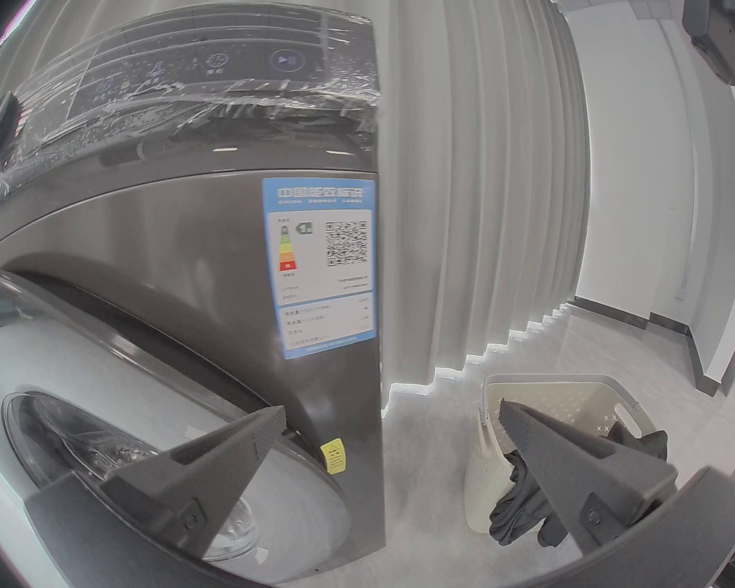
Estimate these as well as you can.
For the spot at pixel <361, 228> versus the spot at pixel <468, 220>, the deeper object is the spot at pixel <468, 220>.
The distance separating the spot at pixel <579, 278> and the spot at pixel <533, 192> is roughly 124.4 centimeters.
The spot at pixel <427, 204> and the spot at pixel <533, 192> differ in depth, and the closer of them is the spot at pixel <427, 204>.
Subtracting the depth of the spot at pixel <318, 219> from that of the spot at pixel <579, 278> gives 143.3 centimeters.
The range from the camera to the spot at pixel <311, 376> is 15.6 centimeters.
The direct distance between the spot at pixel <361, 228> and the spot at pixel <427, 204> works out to 62.8 centimeters.
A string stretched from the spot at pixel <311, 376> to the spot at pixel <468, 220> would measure 81.5 centimeters.
